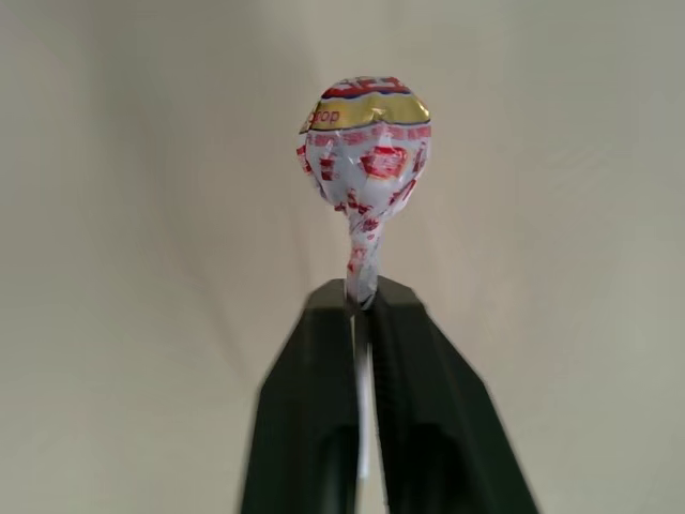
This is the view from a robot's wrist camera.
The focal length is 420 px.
1. what is distance of the white lollipop located at column 366, row 161 to the camera
Answer in m. No need to be exact. Digits only.
0.08
2. what is distance of the spot at pixel column 425, row 318 to the camera
Answer in m. No need to be exact. Digits only.
0.08
3. what is distance of the spot at pixel column 358, row 307 to the camera
Answer in m. No need to be exact. Digits only.
0.09
4. what is distance of the spot at pixel column 419, row 346 to the camera
Answer in m. No need to be exact. Digits only.
0.07
5. what is distance of the spot at pixel column 206, row 317 to the camera
Answer in m. No need to be exact. Digits only.
0.14
6. what is distance of the spot at pixel column 355, row 298 to the camera
Answer in m. No need to be exact. Digits only.
0.09
7. Compute the depth of the spot at pixel column 496, row 424 in camera coordinates. Answer in m. No need to be exact. Digits only.
0.06
8. the camera and the spot at pixel column 456, row 362 more than 0.2 m apart? True or false?
false
